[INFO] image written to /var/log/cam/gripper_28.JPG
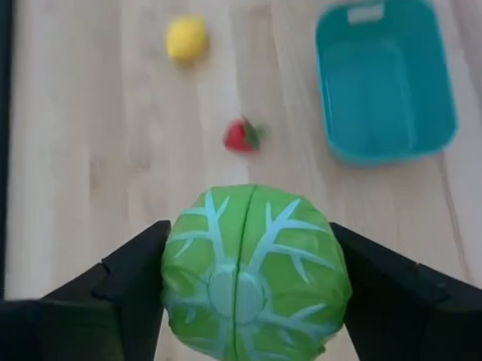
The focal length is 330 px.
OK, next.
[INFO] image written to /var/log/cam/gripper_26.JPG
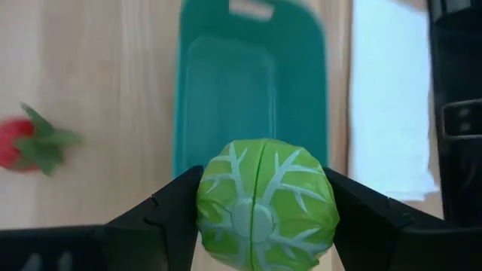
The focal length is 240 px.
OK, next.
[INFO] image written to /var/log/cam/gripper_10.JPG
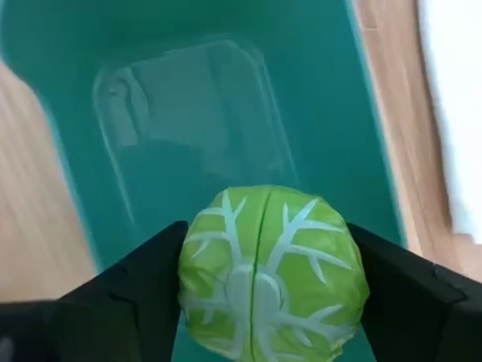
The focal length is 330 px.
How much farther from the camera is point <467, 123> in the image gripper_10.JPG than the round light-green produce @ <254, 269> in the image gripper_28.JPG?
9.8 cm
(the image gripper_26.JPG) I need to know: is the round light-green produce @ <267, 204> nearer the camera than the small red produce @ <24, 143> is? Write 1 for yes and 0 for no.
1
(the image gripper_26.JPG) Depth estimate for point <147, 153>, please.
About 17.6 cm
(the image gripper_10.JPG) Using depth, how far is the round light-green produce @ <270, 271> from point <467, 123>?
About 16.0 cm
